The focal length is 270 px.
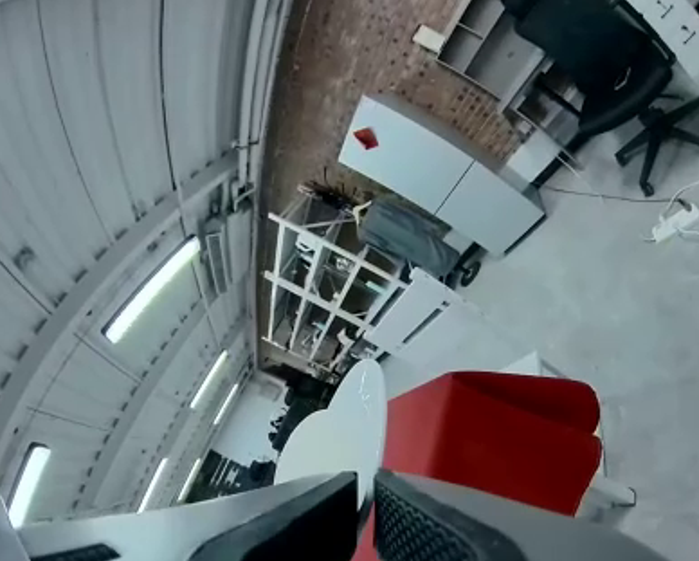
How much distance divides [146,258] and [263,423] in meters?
3.642

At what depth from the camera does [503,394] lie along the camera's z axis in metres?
0.354

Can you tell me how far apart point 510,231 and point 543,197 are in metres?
0.426

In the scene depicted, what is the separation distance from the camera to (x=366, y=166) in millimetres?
1925

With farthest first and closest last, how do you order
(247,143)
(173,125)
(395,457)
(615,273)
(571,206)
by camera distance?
(247,143), (173,125), (571,206), (615,273), (395,457)

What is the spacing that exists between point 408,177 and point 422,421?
5.824 feet

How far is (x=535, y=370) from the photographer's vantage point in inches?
23.22

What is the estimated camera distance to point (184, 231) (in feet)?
8.975

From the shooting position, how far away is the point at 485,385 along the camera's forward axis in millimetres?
361

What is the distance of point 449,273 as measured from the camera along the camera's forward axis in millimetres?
2604

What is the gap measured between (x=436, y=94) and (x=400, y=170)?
0.737 metres

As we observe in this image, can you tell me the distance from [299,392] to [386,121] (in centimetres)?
333.4

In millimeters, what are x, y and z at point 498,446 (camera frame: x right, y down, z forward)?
(208, 224, 299)

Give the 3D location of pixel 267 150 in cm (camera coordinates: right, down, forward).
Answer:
(-85.7, -137.8, 281.7)

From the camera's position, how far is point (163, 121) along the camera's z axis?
5.937ft

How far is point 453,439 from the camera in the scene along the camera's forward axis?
30.3 cm

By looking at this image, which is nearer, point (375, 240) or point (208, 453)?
point (375, 240)

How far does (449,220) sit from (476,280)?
64.0 cm

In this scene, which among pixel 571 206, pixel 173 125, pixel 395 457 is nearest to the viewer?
pixel 395 457

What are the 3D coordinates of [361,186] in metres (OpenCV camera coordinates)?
(0.107, -0.928, 2.713)

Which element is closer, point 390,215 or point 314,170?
point 390,215

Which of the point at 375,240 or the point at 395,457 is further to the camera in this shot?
the point at 375,240

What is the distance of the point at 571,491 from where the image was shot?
0.263 meters
